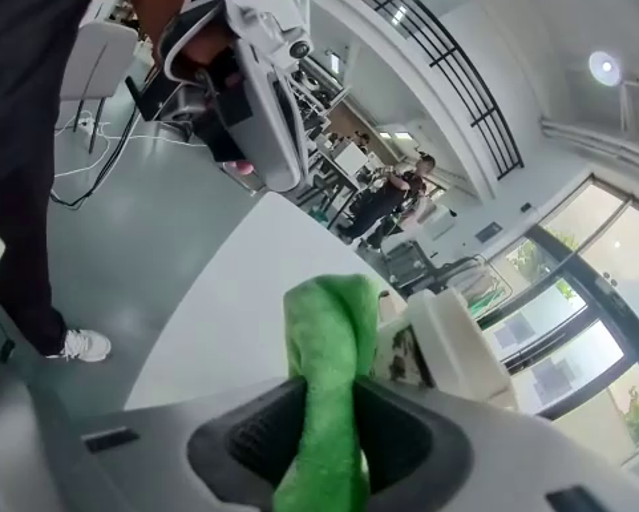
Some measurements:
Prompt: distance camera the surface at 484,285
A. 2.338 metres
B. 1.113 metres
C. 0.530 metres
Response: A

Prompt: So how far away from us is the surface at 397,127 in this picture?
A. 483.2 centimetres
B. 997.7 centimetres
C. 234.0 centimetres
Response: A

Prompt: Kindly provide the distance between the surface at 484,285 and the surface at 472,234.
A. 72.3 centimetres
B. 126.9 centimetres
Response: B

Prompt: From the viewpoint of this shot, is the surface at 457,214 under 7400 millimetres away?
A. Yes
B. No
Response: A

